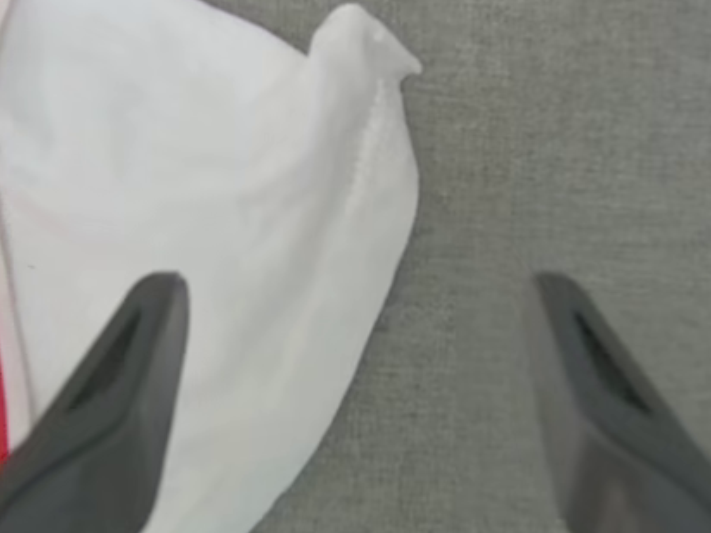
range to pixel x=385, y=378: 200 mm
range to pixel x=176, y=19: 189 mm
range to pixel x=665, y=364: 207 mm
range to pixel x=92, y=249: 185 mm
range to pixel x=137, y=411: 86 mm
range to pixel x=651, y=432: 82 mm
